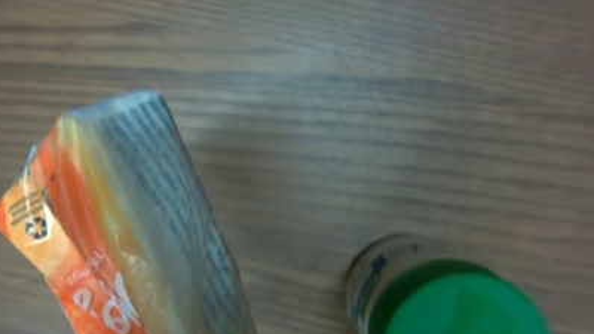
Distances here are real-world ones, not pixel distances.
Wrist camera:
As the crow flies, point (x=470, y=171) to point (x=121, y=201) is 23.6 cm.
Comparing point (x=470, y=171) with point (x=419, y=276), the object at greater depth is point (x=470, y=171).
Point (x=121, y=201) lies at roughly 7.9 cm from the camera.
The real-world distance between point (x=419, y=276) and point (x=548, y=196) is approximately 12.4 cm.
